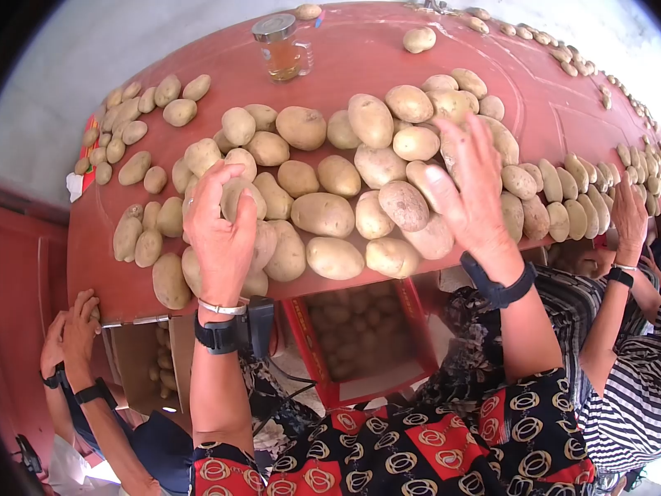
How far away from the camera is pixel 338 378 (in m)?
0.63

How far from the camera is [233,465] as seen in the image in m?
0.19

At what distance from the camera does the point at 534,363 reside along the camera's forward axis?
201 mm

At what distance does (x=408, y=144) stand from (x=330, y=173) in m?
0.11

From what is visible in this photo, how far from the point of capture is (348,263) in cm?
30.9

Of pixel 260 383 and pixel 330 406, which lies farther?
pixel 330 406

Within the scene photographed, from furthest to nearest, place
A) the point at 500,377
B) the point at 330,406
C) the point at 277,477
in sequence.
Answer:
1. the point at 330,406
2. the point at 500,377
3. the point at 277,477

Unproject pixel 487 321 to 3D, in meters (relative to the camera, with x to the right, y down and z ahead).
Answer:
(0.231, 0.106, 0.313)

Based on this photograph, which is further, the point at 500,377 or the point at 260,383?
the point at 260,383

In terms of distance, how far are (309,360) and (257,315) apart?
0.29m

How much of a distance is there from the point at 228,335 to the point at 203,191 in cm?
14.1

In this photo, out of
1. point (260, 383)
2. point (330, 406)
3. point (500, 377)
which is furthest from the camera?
point (330, 406)

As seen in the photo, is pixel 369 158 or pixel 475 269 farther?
pixel 369 158

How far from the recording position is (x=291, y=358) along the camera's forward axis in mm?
718

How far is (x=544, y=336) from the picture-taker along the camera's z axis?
0.658ft

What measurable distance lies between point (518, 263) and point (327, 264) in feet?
0.73

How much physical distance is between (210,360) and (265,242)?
14.5 cm

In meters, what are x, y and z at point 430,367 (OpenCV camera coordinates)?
(0.215, 0.259, 0.479)

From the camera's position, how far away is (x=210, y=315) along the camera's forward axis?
228 millimetres

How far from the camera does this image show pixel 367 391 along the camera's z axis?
0.49 m

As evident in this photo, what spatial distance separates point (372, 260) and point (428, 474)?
266 mm

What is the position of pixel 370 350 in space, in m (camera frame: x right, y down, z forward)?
(0.109, 0.281, 0.655)

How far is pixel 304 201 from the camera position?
329mm
